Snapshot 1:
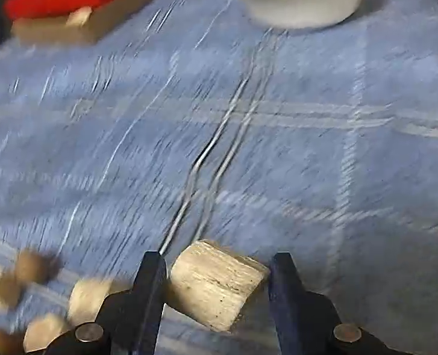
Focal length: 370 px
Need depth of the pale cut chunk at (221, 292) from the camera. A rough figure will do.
Its depth is about 4 in.
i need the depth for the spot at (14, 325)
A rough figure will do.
Maybe 7 in.
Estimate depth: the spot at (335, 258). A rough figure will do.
7 in.
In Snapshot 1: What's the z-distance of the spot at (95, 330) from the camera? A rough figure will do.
Approximately 3 in.
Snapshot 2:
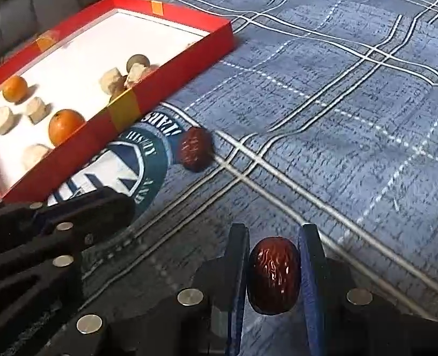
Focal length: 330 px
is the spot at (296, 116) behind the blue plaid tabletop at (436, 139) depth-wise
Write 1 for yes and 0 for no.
1
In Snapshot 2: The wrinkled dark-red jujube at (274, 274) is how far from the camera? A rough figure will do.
4 in.
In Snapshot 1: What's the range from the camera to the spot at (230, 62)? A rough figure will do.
That's 12 in.
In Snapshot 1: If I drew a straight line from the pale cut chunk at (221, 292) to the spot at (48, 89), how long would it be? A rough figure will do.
Around 14 in, point to point.
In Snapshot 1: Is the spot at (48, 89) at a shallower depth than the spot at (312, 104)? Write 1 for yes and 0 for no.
0
